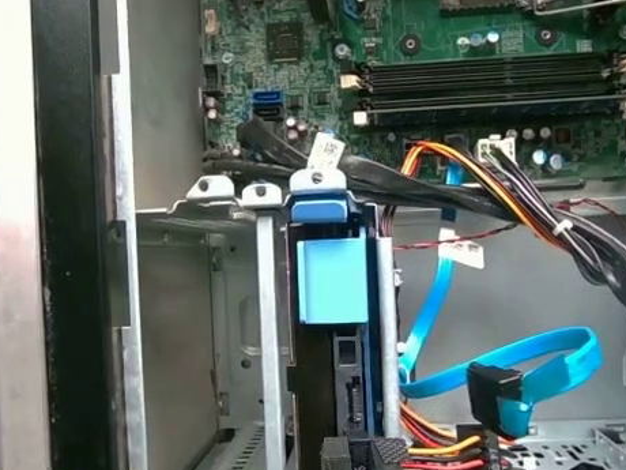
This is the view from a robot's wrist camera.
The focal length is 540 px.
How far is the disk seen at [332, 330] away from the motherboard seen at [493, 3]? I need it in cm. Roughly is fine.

23 cm

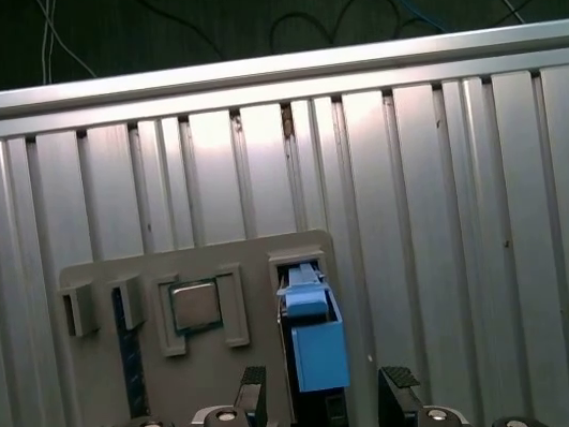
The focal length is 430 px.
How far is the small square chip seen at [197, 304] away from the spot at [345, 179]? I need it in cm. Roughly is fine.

15 cm

